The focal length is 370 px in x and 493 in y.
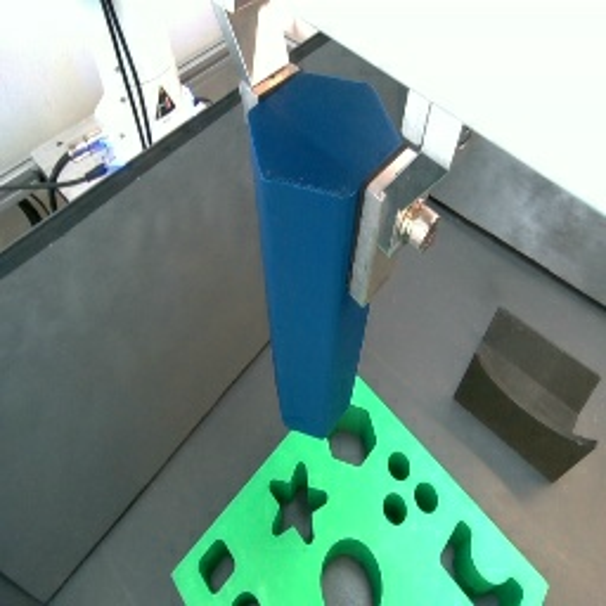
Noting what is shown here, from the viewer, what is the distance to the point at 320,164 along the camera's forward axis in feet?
0.381

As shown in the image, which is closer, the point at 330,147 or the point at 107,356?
the point at 330,147

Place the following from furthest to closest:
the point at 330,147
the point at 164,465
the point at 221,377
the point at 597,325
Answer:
the point at 597,325 → the point at 221,377 → the point at 164,465 → the point at 330,147

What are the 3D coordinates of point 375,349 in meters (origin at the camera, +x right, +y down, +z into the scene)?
(0.103, 0.043, 0.484)

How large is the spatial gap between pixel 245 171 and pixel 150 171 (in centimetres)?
11.5

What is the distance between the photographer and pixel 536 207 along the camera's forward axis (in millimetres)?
537

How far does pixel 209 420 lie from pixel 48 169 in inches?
19.06

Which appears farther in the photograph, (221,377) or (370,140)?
(221,377)

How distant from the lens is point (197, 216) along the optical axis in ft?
1.420

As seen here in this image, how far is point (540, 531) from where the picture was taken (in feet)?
1.239

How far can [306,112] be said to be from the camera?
12.8 centimetres

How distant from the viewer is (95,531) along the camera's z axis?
0.374 metres

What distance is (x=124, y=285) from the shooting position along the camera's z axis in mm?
389

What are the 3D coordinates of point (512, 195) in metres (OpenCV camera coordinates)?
(0.325, -0.124, 0.552)

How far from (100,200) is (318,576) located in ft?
1.139

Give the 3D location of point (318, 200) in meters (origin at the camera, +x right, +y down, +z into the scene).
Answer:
(0.007, -0.024, 0.114)

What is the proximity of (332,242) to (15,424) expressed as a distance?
13.99 inches

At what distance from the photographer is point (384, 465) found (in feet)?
1.190

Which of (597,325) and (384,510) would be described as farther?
(597,325)

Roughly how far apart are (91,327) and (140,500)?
15.0cm

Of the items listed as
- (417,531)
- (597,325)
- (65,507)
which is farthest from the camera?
(597,325)

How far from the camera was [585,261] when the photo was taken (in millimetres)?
508

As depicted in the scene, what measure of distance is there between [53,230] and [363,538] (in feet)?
1.206
